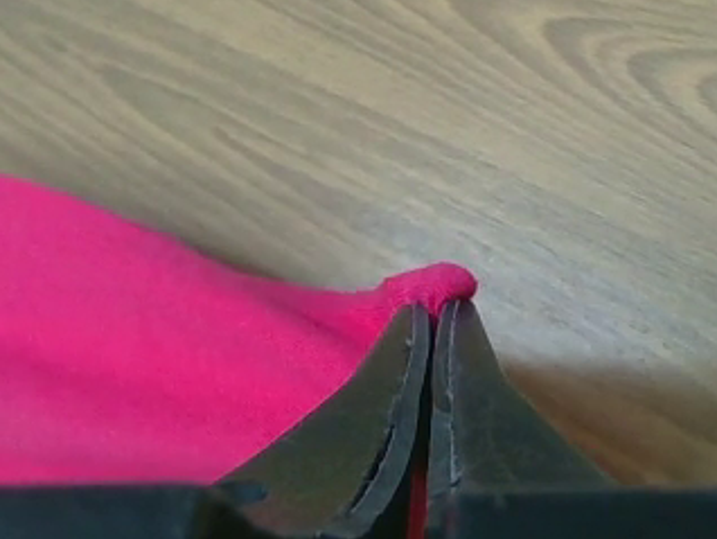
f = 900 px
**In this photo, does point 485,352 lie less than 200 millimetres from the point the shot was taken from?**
Yep.

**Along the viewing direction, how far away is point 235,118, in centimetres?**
Roughly 31.4 centimetres from the viewpoint.

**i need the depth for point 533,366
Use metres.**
0.234 metres or so.

